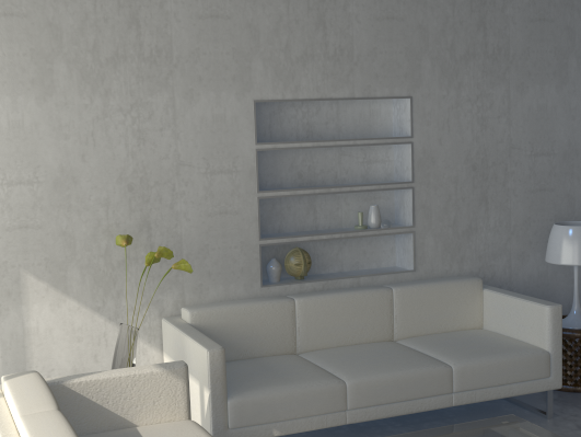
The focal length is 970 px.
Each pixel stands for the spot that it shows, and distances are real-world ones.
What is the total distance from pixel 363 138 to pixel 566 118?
1.36 meters

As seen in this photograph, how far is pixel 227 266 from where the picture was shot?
5081 mm

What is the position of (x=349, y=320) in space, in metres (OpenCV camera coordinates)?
(0.31, 0.54, 5.10)

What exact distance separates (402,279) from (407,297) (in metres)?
0.27

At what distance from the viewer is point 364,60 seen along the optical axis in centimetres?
527

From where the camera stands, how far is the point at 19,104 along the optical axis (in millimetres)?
4632

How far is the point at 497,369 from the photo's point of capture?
187 inches

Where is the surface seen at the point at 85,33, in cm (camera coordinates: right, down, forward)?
(-98, -89, 472)

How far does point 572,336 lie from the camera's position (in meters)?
5.33

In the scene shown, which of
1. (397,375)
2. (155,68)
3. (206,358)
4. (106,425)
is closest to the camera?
(106,425)

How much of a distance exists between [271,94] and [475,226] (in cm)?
146

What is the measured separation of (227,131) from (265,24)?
0.59 m

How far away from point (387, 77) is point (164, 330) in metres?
1.83

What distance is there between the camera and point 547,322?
192 inches

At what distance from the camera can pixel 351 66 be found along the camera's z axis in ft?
17.2

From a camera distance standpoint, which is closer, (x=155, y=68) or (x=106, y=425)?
(x=106, y=425)

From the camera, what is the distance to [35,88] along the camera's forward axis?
4.65 metres

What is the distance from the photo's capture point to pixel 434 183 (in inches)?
217

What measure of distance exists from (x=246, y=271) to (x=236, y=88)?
95cm

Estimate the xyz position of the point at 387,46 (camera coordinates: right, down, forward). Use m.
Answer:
(0.53, -0.94, 5.32)

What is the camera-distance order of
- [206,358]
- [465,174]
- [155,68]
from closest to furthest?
[206,358], [155,68], [465,174]

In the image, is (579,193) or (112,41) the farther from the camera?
(579,193)

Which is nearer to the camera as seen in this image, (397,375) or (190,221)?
(397,375)
